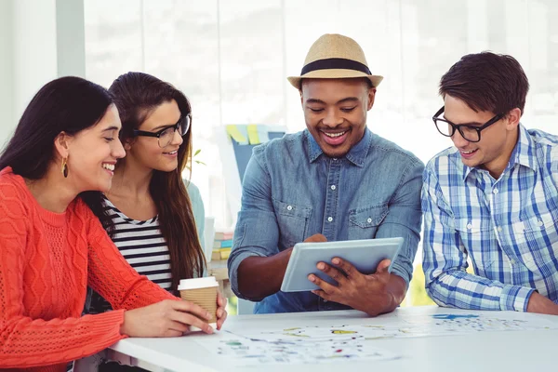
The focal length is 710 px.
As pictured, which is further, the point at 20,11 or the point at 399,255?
the point at 20,11

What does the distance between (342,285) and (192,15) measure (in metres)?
3.54

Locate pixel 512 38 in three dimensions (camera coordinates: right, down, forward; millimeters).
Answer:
(1584, -998, 4828)

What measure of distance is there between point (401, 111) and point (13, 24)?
8.89 feet

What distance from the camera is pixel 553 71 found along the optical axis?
4.75 metres

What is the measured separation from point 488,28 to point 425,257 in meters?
2.88

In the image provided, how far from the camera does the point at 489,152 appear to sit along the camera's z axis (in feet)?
7.89

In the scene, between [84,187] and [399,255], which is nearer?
[84,187]

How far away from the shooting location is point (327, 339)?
1.71 m

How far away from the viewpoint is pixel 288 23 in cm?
531

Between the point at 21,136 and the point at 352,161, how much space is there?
124cm

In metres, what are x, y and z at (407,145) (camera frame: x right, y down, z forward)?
(0.95, -0.30, 5.24)

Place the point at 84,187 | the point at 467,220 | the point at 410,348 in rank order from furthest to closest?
the point at 467,220 → the point at 84,187 → the point at 410,348

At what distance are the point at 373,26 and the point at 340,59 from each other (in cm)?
266

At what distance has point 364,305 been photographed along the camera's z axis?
213 centimetres

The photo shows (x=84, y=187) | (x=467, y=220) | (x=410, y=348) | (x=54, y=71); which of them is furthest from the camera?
(x=54, y=71)

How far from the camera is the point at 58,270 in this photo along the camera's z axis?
1.95 meters

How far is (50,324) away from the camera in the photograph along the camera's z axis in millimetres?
1739

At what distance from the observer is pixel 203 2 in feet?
17.0

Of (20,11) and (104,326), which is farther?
(20,11)

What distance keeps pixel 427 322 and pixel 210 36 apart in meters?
3.64

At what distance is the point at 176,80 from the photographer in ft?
16.9

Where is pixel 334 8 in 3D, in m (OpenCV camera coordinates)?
(0.41, -1.30, 5.25)
